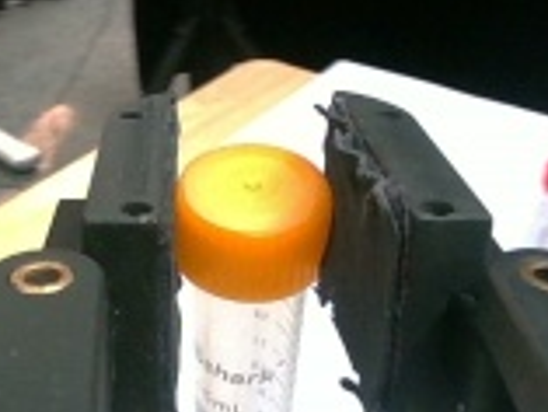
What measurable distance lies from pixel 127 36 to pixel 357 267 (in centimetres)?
229.7

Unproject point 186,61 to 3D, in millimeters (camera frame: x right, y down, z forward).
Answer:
(-201, -331, 1694)

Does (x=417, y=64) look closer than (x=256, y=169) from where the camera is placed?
No

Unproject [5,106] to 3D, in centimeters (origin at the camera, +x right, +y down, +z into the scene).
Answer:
(-70.2, -25.9, 189.8)

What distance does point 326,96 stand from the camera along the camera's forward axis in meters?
0.658

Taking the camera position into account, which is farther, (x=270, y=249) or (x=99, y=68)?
(x=99, y=68)

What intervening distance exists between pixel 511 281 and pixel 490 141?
55.2cm

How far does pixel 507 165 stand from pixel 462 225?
52.5 cm

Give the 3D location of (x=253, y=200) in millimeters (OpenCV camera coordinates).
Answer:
(-3, -1, 90)

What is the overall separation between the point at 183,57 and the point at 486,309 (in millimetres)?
1650

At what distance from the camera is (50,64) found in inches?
83.10

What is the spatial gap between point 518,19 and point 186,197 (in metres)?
1.173

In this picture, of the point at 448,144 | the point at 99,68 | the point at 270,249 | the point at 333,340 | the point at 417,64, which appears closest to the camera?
the point at 270,249

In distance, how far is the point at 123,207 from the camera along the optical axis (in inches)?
2.98

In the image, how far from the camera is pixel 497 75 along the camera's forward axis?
4.041ft

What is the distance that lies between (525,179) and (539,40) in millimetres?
673

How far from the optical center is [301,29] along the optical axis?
1495mm

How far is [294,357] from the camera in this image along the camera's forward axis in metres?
0.105

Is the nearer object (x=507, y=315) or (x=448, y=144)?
(x=507, y=315)

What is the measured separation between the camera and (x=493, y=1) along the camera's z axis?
1182 mm

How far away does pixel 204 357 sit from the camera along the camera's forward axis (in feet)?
0.337

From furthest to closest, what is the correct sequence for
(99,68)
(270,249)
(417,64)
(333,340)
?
1. (99,68)
2. (417,64)
3. (333,340)
4. (270,249)

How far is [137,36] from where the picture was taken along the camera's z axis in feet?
5.345
